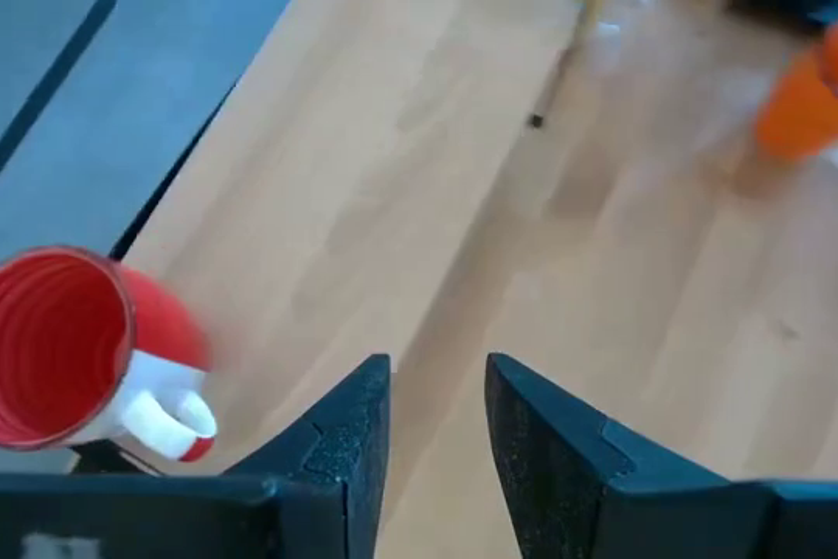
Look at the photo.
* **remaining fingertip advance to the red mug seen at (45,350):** 0.129 m
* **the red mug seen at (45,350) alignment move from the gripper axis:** 0.185 m left, 0.062 m down
